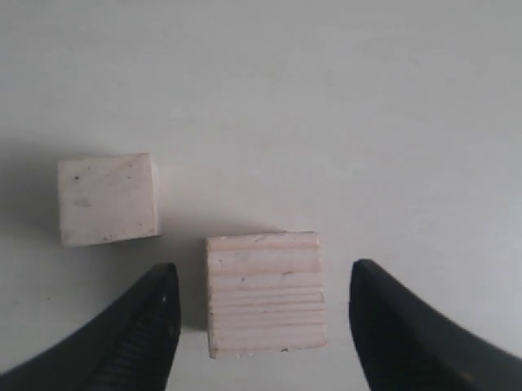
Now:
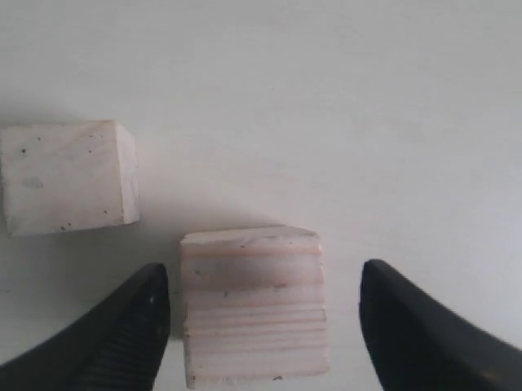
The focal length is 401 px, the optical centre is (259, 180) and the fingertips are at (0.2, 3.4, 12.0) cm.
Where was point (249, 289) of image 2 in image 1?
[261, 275]
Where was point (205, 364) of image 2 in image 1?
[226, 338]
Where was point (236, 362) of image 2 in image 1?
[250, 336]
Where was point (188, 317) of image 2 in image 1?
[212, 298]
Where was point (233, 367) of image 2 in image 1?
[248, 340]
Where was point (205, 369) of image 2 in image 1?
[225, 342]
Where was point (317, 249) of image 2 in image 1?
[316, 243]
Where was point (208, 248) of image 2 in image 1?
[229, 242]
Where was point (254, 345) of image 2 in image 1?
[265, 322]
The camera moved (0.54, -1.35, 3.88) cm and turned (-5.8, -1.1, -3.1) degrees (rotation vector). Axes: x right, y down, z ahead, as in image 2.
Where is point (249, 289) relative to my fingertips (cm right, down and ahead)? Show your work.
Same point in image 1: (261, 275)
Lens distortion: small
Corrected for the turn = (261, 275) rotated by (5.8, 1.1, 3.1) degrees = (265, 233)
Parallax in y = 233 - 289 = -56 px
Pixels from centre = 233 - 180 = 53 px
Depth = (focal length × move down - pixels from centre × move ahead) / parallax = (401 × (-1.35) - 53 × 3.88) / (-56) = (-541.35 - 205.64) / (-56) = -746.99 / (-56) = 13.3 cm
Right of the camera = (x - centre x) × depth / focal length = (249 - 259) × 13.3 / 401 = -0.3 cm
Down from the camera = (y - centre y) × depth / focal length = (289 - 180) × 13.3 / 401 = 3.6 cm
From the fingertips = (right, down, depth) - fingertips = (-0.3, 3.6, 13.3) - (0.2, 3.4, 12.0) = (-0.5, 0.2, 1.3) cm
If I closed now, would that point be between the fingertips? maybe
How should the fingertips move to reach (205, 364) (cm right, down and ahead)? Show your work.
Same point in image 1: (226, 338)
Lens distortion: small
Corrected for the turn = (226, 338) rotated by (5.8, 1.1, 3.1) degrees = (228, 291)
Parallax in y = 291 - 364 = -73 px
Pixels from centre = 291 - 180 = 111 px
Depth = (focal length × move down - pixels from centre × move ahead) / parallax = (401 × (-1.35) - 111 × 3.88) / (-73) = (-541.35 - 430.68) / (-73) = -972.03 / (-73) = 13.3 cm
Right of the camera = (x - centre x) × depth / focal length = (205 - 259) × 13.3 / 401 = -1.8 cm
Down from the camera = (y - centre y) × depth / focal length = (364 - 180) × 13.3 / 401 = 6.1 cm
From the fingertips = (right, down, depth) - fingertips = (-1.8, 6.1, 13.3) - (0.2, 3.4, 12.0) = (-2.0, 2.7, 1.3) cm
If I closed now, would that point be between the fingertips? no
